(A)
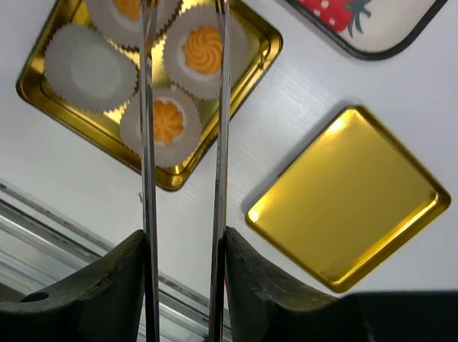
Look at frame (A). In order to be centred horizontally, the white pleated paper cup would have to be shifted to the right.
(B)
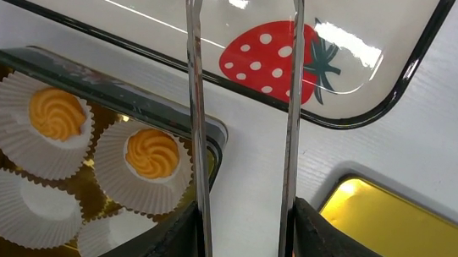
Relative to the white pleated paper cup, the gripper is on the right.
